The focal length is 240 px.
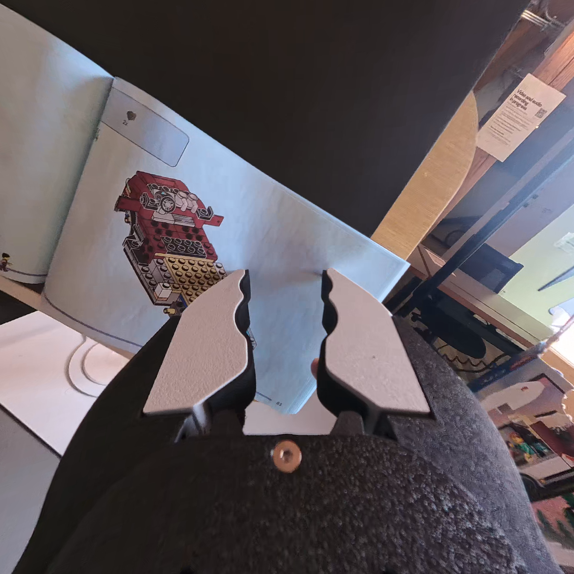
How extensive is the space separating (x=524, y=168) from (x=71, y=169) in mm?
5007

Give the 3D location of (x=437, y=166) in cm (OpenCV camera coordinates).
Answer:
(8.4, -6.7, 13.4)

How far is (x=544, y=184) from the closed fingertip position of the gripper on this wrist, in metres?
1.254

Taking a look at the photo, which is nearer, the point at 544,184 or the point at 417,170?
the point at 417,170

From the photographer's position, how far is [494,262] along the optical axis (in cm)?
186.5

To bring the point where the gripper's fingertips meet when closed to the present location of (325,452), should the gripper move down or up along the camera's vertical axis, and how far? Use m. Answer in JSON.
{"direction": "down", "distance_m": 0.043}

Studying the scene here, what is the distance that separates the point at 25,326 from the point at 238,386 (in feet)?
1.129

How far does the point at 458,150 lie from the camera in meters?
0.132

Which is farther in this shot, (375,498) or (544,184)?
(544,184)

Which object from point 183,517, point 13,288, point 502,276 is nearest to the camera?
point 183,517

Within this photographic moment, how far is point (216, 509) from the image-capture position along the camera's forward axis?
42mm

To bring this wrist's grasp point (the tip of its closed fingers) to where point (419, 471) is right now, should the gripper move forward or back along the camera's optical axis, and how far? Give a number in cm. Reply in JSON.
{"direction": "back", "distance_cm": 9.7}

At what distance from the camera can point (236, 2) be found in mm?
116

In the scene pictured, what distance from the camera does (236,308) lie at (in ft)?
0.317

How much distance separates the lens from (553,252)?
3425mm

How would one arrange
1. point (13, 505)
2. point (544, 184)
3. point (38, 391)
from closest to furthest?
point (13, 505) < point (38, 391) < point (544, 184)

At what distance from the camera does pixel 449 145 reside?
131 millimetres

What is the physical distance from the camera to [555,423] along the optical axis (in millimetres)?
189

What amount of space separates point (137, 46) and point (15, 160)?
0.280 ft

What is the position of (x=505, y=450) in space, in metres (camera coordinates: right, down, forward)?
(0.049, 0.037, 0.054)

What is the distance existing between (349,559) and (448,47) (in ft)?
0.632

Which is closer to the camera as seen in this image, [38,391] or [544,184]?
[38,391]

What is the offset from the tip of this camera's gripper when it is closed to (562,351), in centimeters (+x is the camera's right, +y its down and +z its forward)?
(27.3, 7.2, 9.5)

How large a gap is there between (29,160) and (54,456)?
0.797 feet

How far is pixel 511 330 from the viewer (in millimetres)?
1256

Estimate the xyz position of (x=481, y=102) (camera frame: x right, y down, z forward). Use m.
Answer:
(3.864, -3.674, 4.786)

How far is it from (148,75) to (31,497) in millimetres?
313
